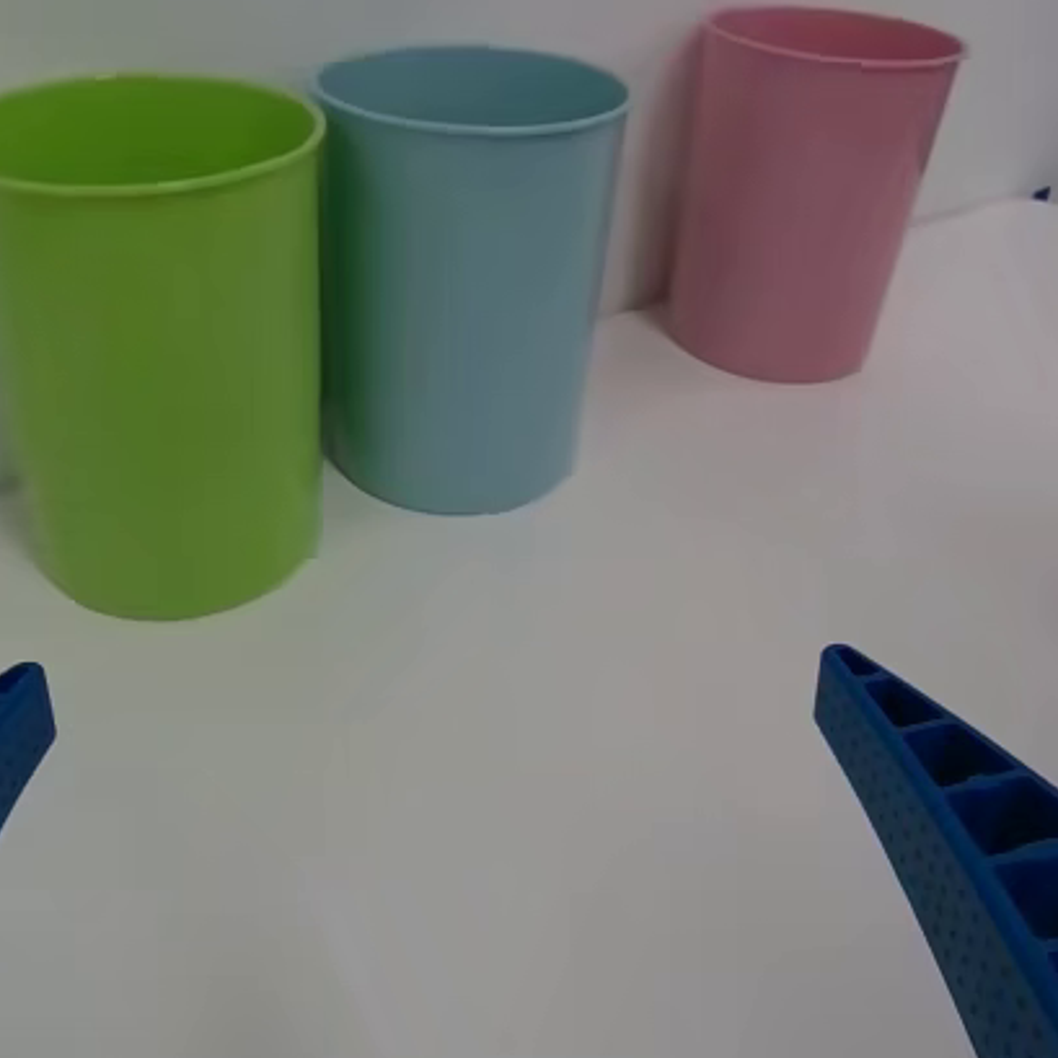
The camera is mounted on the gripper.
- longest extent of the pink bin near (808, 166) (cm): 26.6
- the pink bin near (808, 166) width, estimated (cm): 14.3
- the light blue bin near (461, 234) or the pink bin near (808, 166) farther away: pink bin
